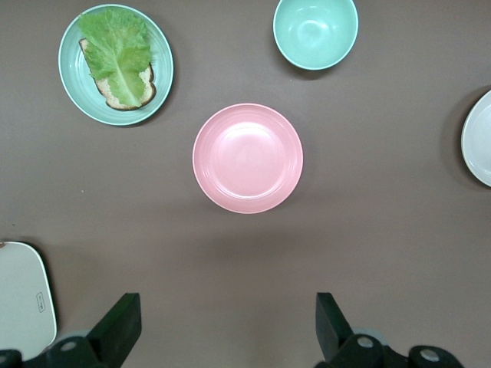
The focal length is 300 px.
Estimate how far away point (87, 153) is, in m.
0.56
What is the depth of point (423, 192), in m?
0.56
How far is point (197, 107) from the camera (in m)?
0.54
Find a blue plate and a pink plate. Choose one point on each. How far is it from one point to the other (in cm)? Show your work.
Blue plate: at (316, 31), depth ≈ 50.6 cm
Pink plate: at (248, 156), depth ≈ 55.0 cm
Offset in the image plane ≈ 24.2 cm
Depth offset = 55.0 - 50.6 = 4.4 cm
Total distance = sqrt(offset in the image plane^2 + depth offset^2) = sqrt(24.2^2 + 4.4^2) = 24.6 cm
